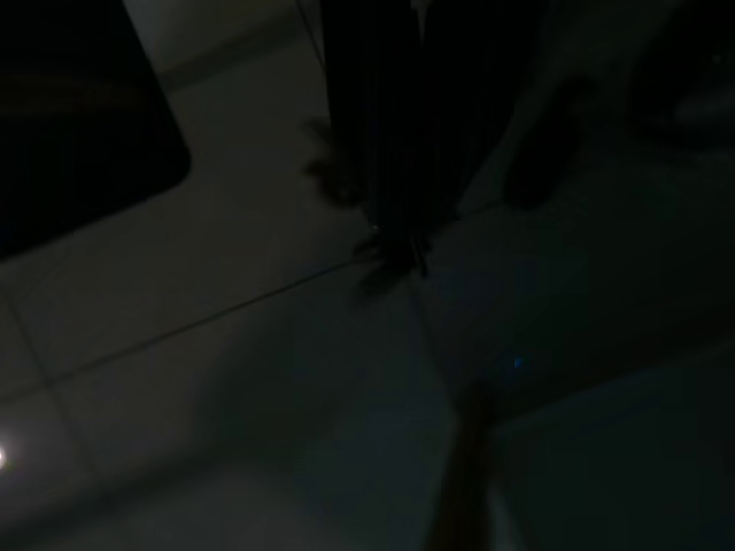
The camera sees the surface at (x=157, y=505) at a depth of 84.4 centimetres.
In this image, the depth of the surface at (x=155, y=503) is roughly 84.4 centimetres.
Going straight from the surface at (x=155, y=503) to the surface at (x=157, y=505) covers 0.6 centimetres.
